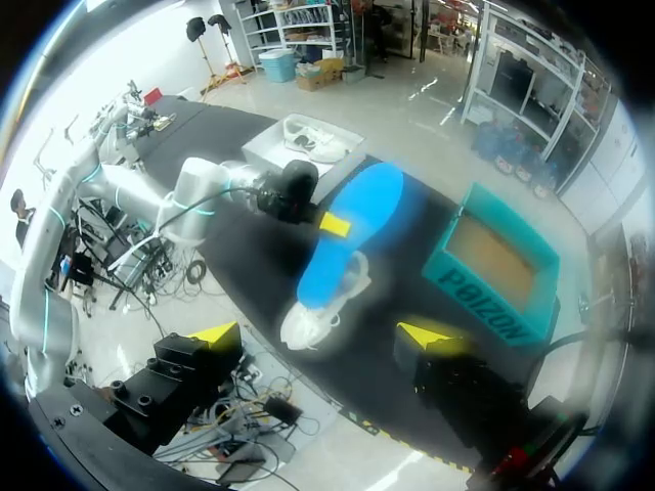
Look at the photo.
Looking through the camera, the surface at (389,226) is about 0.626 m away.
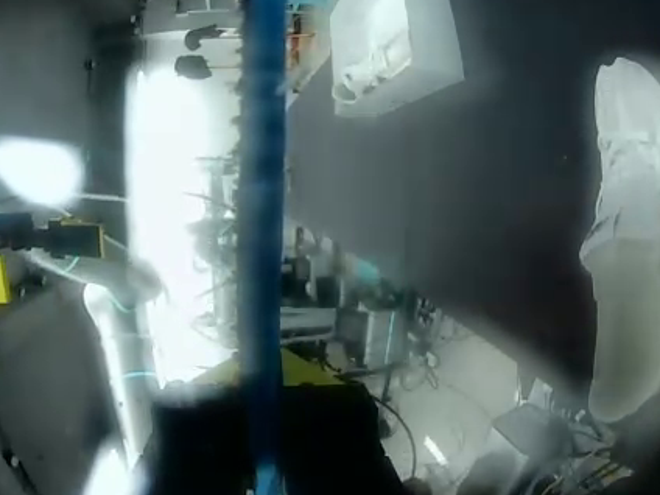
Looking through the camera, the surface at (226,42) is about 4.088 m away.
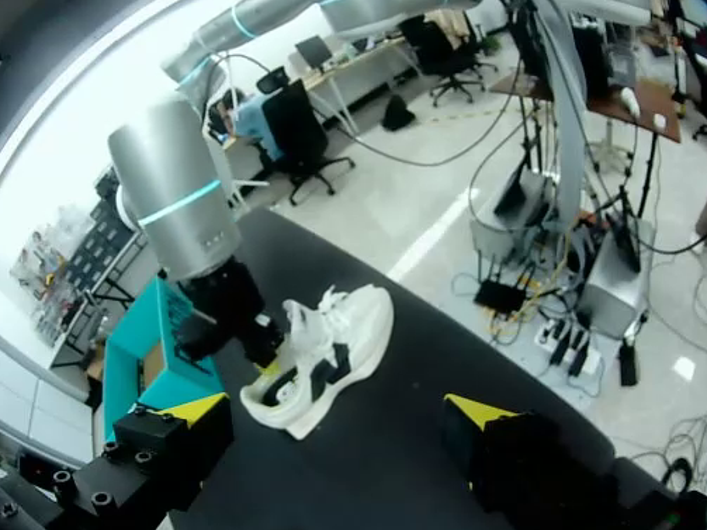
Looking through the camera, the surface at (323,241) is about 0.723 m away.
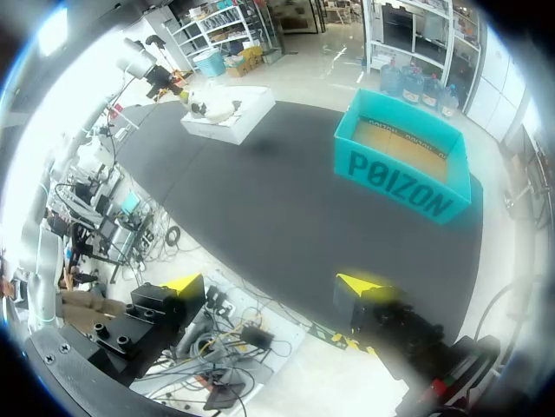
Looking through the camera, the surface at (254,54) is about 2.390 m away.
